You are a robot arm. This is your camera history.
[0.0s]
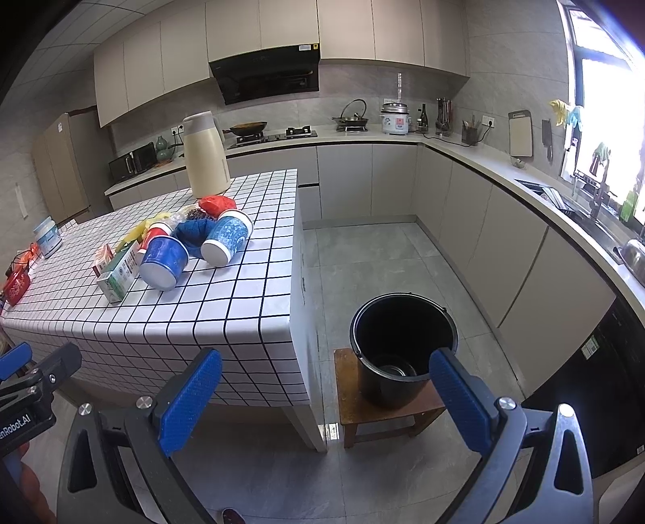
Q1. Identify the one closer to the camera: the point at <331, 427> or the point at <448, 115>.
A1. the point at <331, 427>

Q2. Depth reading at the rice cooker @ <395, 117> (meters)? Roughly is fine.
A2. about 1.62m

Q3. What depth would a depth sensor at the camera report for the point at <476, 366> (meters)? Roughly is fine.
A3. about 1.07m

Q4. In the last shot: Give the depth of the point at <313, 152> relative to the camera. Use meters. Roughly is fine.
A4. about 1.72m

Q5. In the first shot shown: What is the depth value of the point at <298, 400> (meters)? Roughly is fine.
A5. about 0.42m

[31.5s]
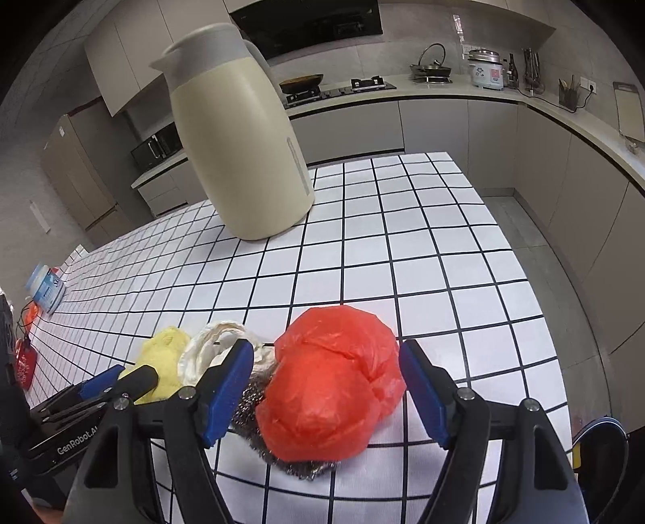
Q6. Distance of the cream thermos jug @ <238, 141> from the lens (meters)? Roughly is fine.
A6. about 0.20m

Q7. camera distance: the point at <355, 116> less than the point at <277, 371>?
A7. no

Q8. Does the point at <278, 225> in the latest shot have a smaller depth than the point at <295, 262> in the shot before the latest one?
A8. yes

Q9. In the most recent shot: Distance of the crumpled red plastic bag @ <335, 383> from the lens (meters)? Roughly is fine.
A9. about 0.10m

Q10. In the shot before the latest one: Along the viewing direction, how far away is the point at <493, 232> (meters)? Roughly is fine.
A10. about 1.09m

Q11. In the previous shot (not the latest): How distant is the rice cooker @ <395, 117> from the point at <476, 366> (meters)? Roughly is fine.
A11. about 1.85m

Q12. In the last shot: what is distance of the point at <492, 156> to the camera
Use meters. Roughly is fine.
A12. about 1.22m

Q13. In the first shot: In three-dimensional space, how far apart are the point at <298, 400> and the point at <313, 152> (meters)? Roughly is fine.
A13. about 1.75m

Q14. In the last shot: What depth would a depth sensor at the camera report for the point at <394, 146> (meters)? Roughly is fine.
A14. about 1.30m

